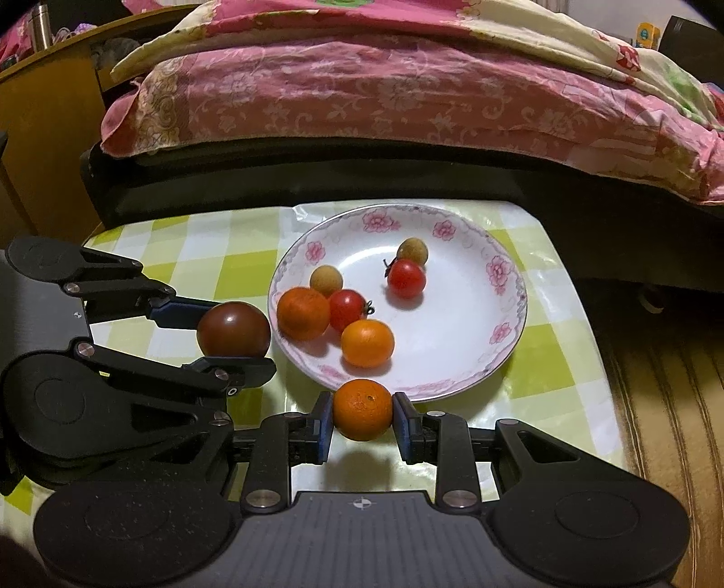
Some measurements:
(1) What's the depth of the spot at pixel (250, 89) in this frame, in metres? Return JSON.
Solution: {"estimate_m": 0.260}
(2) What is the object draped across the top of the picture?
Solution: It is a pink and cream fabric with a floral pattern.
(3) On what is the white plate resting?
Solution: The white plate is resting on a checked cloth.
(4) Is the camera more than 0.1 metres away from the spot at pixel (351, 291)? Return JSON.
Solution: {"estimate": true}
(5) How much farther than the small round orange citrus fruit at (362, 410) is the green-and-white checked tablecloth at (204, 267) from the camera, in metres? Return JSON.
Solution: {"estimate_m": 0.163}
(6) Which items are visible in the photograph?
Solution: The photograph shows two black robotic grippers, several small round fruits, small tomatoes, a floral-patterned plate, a checked cloth and patterned fabric.
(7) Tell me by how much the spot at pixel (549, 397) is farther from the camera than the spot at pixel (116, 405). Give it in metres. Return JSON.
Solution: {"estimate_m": 0.121}
